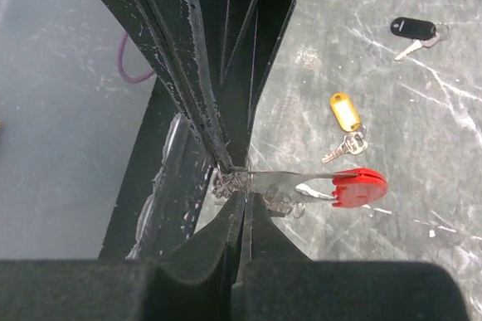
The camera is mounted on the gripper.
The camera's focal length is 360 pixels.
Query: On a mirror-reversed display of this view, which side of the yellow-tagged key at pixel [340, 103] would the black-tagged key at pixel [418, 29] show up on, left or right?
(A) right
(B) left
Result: (B) left
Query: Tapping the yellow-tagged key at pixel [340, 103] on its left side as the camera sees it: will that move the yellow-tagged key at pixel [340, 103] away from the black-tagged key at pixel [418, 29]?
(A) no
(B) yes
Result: (A) no
